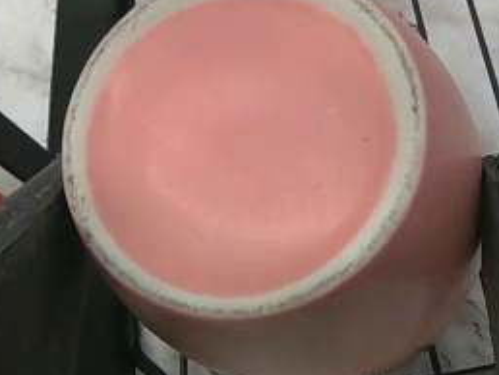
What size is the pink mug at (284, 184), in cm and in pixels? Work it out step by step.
True size ~ 7.5 cm
Opposite edges: (146, 3), (413, 353)
Size in pixels = sqrt((413 - 146)**2 + (353 - 3)**2) = 440 px
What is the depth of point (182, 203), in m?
0.112
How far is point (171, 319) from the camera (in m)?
0.108
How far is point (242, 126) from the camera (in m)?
0.117
